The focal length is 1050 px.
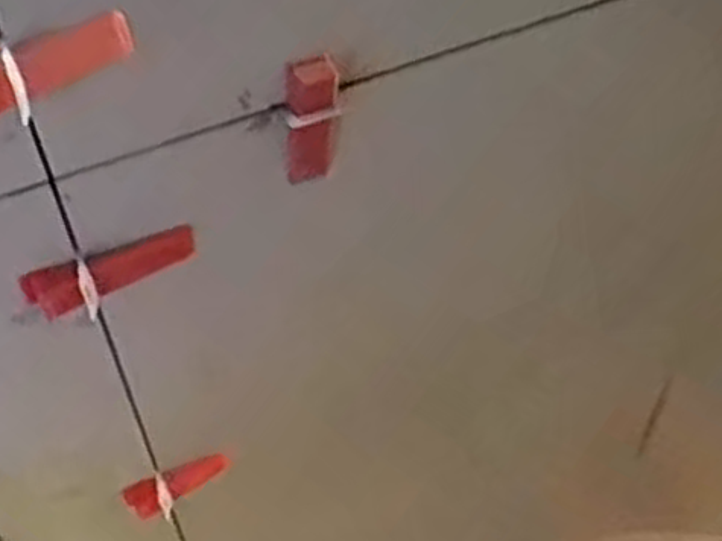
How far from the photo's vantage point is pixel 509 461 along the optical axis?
0.942m

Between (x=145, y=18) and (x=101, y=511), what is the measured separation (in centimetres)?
36.4

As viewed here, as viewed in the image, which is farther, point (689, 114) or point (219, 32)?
point (689, 114)

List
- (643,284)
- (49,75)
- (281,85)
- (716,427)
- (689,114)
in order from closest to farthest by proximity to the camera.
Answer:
1. (49,75)
2. (281,85)
3. (689,114)
4. (643,284)
5. (716,427)

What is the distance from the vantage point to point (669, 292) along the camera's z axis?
0.900 m

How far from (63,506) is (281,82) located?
1.053 feet

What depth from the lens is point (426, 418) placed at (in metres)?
0.915

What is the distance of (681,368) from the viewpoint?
991mm

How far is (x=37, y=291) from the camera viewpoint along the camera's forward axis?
1.663 feet

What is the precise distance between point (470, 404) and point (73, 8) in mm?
584

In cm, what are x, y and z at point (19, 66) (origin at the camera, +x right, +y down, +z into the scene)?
(-13.8, -8.3, 42.0)

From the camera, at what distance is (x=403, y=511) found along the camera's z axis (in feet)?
3.081

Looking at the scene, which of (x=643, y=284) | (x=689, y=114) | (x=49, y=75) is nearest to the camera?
(x=49, y=75)

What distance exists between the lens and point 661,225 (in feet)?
2.786

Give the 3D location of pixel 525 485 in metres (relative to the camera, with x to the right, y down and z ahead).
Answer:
(0.148, 0.195, 0.958)

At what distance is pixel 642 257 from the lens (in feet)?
2.859

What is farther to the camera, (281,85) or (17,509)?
(17,509)

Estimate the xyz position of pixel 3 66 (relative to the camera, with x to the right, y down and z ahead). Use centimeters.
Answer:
(-14.0, -8.0, 40.8)

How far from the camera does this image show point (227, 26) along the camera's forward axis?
454 millimetres

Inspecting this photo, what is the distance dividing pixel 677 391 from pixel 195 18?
0.726m

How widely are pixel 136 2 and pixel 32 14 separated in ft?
0.136

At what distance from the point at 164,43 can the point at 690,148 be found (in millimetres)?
479

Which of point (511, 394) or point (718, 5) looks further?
point (511, 394)
